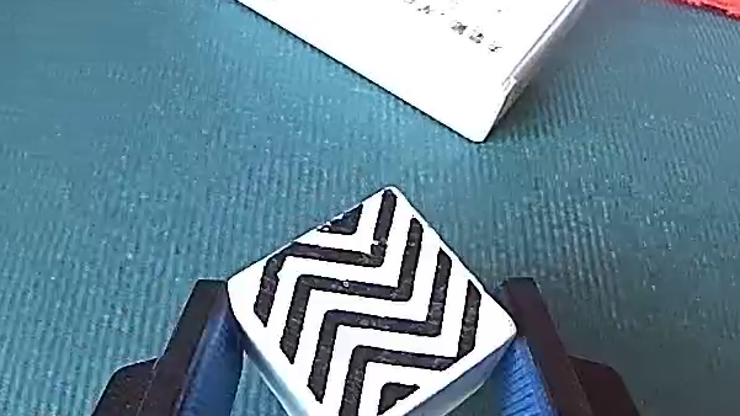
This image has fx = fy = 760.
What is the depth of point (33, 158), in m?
0.169
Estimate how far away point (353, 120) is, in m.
0.188
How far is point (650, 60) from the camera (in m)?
0.216
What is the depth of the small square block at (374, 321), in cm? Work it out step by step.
Physical size ≈ 3.2 cm
Endpoints: (274, 390), (462, 263)
Apparent size = sqrt((462 - 274)^2 + (390 - 263)^2) = 227 px
Distance from the camera = focal length * physical size / apparent size = 760 * 3.2 / 227 = 10.7 cm
